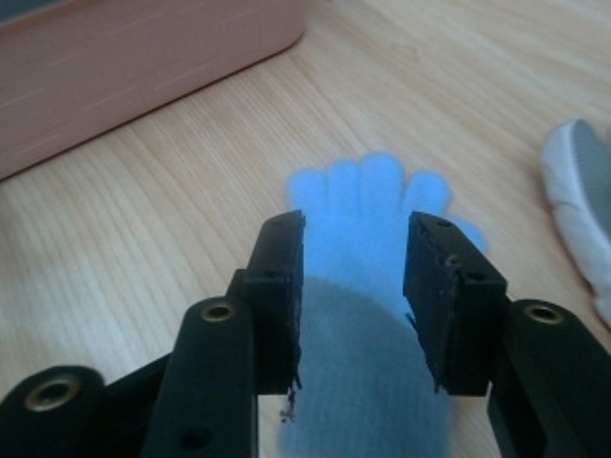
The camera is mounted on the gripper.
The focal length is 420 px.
### nearer the camera? point (487,365) or point (436,403)
point (487,365)

### depth check: point (243,350) vs point (413,388), which is farther
point (413,388)

### Please estimate how far point (243,350) lies from point (413,388).
0.097m

### How far does the camera sit from point (560,310)?
0.069m

